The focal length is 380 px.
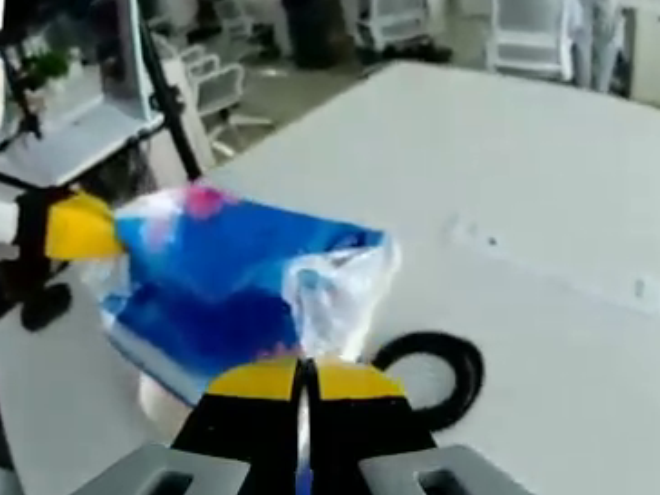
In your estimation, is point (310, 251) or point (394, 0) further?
point (394, 0)

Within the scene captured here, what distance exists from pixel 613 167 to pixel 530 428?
1.480ft

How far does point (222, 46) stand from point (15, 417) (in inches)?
178.01

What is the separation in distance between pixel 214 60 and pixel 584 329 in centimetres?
248.6

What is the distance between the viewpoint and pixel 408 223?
0.492 m

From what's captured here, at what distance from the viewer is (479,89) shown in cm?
77.1

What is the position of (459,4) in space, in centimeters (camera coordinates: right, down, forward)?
(158.0, -273.4, 361.5)

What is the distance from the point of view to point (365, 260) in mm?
151

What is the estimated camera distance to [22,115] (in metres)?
1.118

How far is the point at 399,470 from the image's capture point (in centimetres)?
5.9

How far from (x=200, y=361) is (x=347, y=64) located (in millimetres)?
3607

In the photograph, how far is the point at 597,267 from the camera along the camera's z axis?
1.215ft

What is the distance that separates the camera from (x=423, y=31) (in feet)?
8.600

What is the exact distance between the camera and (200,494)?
0.051 metres

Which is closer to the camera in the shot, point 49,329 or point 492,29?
point 49,329

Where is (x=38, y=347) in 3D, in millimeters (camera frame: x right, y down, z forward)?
(-394, 158, 408)

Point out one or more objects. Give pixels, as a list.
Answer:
- table [644,381]

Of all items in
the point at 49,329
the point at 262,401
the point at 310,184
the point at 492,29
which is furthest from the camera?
the point at 492,29
